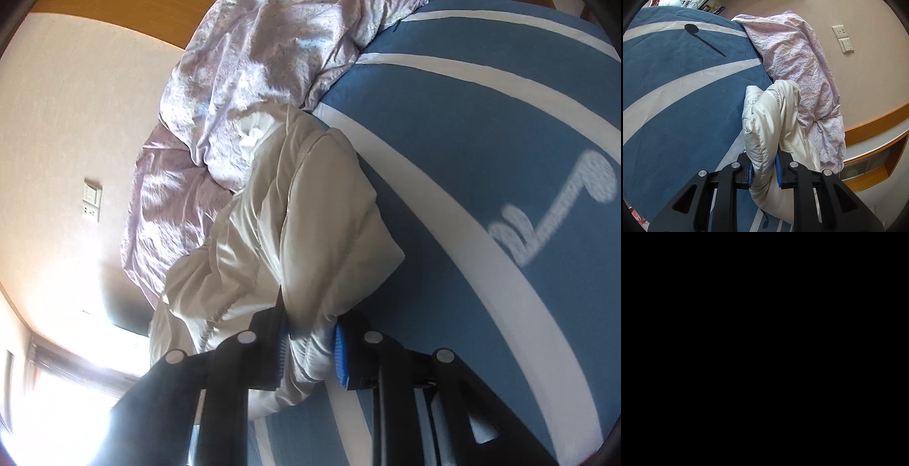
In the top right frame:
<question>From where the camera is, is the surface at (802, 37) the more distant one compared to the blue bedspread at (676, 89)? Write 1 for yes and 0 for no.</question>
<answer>1</answer>
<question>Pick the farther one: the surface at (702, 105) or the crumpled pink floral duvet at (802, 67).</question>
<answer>The crumpled pink floral duvet at (802, 67).</answer>
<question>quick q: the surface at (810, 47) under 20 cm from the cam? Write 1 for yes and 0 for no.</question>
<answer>0</answer>
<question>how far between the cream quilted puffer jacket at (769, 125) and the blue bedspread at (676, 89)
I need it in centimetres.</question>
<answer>Roughly 12.5 cm.</answer>
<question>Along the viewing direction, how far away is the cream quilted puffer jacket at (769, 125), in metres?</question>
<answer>Roughly 0.097 m.</answer>
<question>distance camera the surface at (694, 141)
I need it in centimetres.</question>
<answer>Roughly 11.4 cm.</answer>
